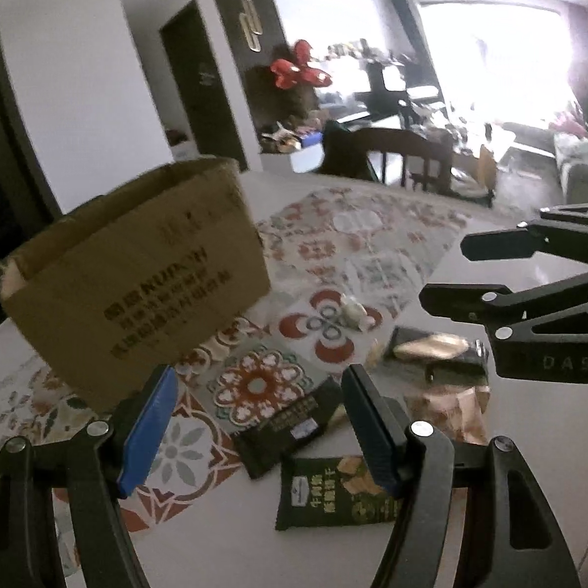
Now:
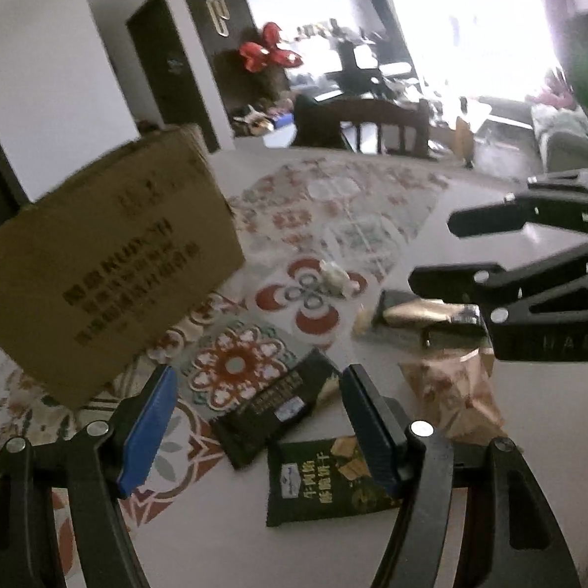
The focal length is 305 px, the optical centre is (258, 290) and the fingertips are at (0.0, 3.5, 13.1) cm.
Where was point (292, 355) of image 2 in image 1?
[310, 380]
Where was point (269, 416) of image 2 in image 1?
[286, 433]
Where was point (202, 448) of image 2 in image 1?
[222, 458]
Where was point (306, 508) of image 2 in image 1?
[311, 516]
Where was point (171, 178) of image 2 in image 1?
[209, 210]
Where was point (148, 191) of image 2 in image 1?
[188, 222]
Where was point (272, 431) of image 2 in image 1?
[287, 447]
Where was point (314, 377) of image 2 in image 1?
[327, 401]
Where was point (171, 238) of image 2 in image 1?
[206, 265]
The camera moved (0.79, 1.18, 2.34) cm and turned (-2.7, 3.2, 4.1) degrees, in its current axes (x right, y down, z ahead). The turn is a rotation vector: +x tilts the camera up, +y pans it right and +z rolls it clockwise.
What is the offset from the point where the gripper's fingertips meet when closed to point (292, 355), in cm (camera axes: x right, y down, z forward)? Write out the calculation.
In image 1: (310, 380)
Lens distortion: small
Without the rotation = (310, 380) rotated by (2.7, -3.2, -4.1) degrees = (298, 361)
Parallax in x = 298 − 292 = 6 px, too small to triangulate
Depth by eye ≈ 21.8 cm
Right of the camera = (x − centre x) × depth / focal length = (292 − 258) × 21.8 / 305 = 2.4 cm
Down from the camera = (y − centre y) × depth / focal length = (355 − 290) × 21.8 / 305 = 4.6 cm
Offset = (right, down, depth) − fingertips = (2.4, 4.6, 21.8) − (0.0, 3.5, 13.1) = (2.4, 1.1, 8.7) cm
Between the fingers? no
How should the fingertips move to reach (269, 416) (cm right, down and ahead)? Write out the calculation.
In image 1: (286, 433)
Lens distortion: too large to triangulate
Depth by eye ≈ 17.6 cm
Right of the camera ≈ 0.7 cm
Down from the camera ≈ 7.7 cm
Offset = (right, down, depth) − fingertips = (0.7, 7.7, 17.6) − (0.0, 3.5, 13.1) = (0.7, 4.2, 4.5) cm
Between the fingers? no
